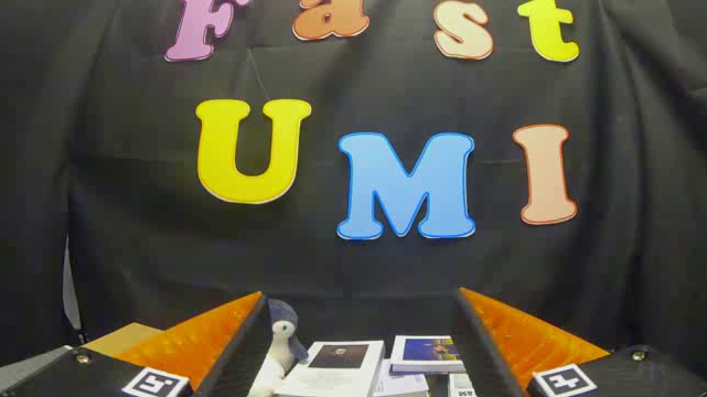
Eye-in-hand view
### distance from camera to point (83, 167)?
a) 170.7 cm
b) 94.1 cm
b) 94.1 cm

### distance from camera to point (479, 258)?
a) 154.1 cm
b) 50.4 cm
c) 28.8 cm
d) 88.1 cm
d) 88.1 cm

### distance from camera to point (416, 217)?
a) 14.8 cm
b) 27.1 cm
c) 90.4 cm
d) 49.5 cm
c) 90.4 cm

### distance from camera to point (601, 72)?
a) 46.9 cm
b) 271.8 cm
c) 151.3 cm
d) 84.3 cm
d) 84.3 cm

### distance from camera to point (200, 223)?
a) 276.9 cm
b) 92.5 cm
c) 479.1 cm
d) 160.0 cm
b) 92.5 cm

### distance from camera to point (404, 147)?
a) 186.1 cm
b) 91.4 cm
b) 91.4 cm

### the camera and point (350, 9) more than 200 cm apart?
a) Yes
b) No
b) No

